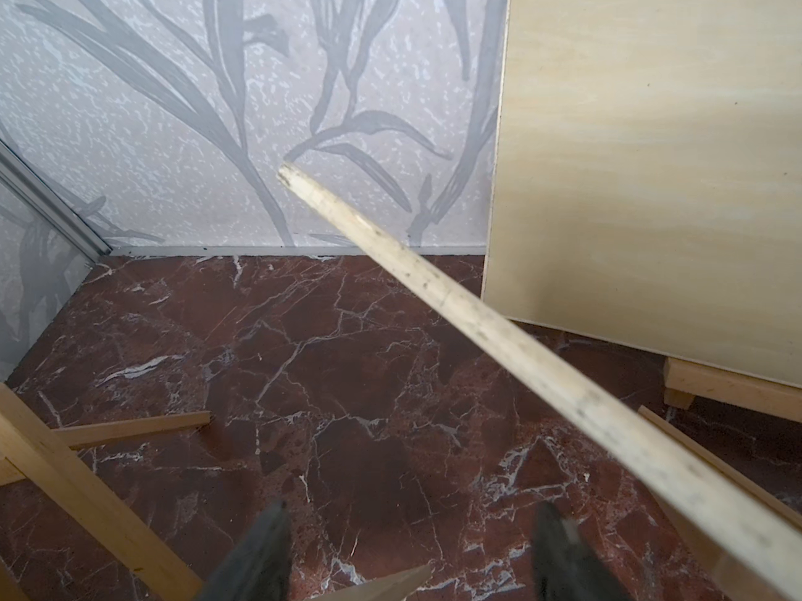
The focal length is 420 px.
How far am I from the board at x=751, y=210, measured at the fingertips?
329 millimetres
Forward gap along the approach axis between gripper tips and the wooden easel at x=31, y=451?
101 millimetres
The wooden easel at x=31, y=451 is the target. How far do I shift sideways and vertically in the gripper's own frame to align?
Left: 208 millimetres, down: 93 millimetres
